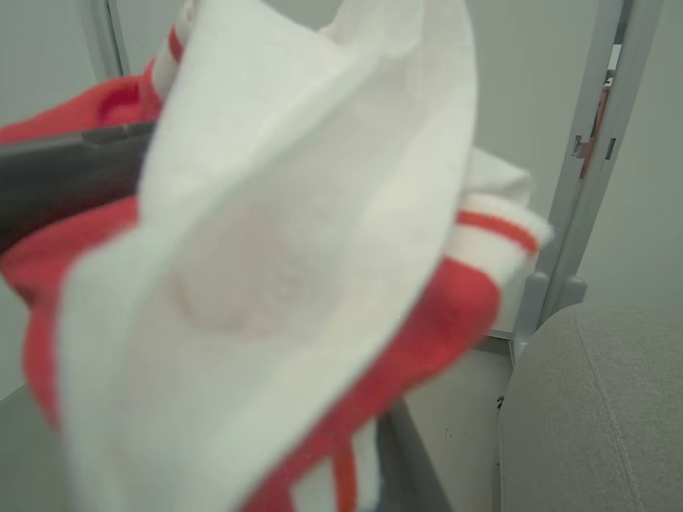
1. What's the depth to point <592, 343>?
39.4 cm.
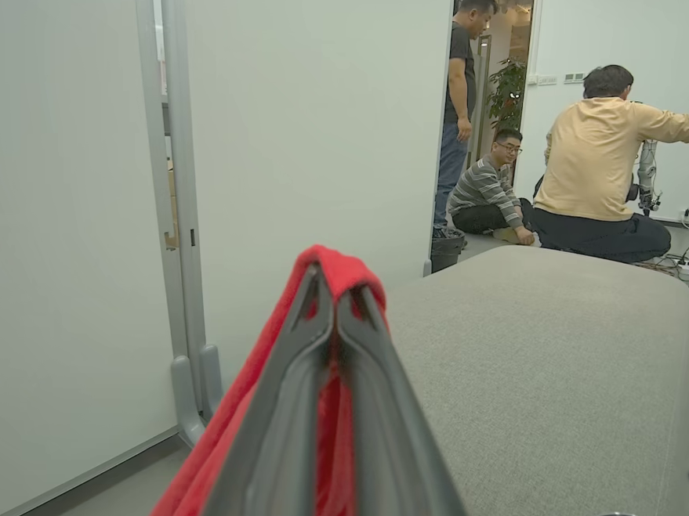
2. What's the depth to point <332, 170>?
100.2 cm.
